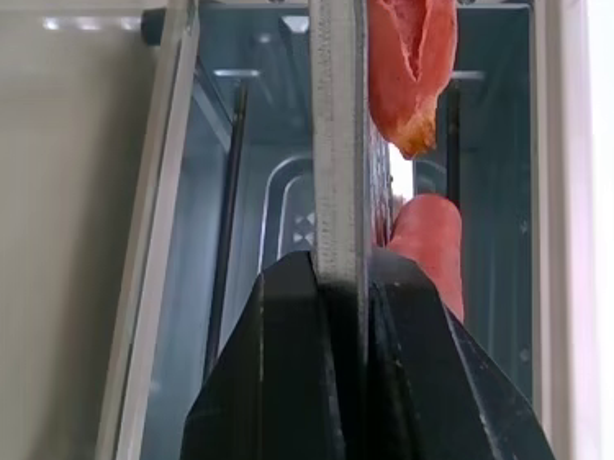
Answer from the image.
The spot at (406, 282) has a depth from the camera of seventy-six millimetres.
The photo places the spot at (180, 63) at a depth of two hundred fifty-nine millimetres.
Out of the spot at (506, 392) and the spot at (544, 257), closest to the camera is the spot at (506, 392).
Relative to the camera, the spot at (349, 0) sits at a depth of seventy-two millimetres.
